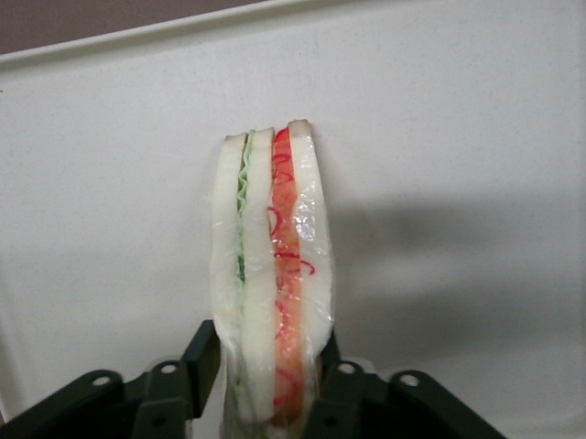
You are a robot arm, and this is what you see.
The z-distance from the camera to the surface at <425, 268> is 0.202 m.
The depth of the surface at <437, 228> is 0.197 m.
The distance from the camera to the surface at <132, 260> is 0.213 m.
